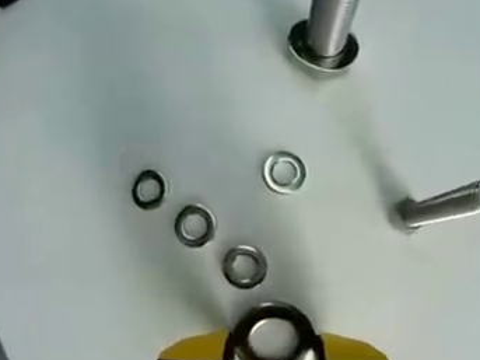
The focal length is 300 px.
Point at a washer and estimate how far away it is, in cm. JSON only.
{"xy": [300, 172], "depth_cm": 13.7}
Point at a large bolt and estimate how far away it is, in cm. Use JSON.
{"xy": [322, 39], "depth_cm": 11.8}
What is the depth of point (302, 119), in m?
0.141
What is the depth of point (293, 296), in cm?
12.9
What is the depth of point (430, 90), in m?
0.142
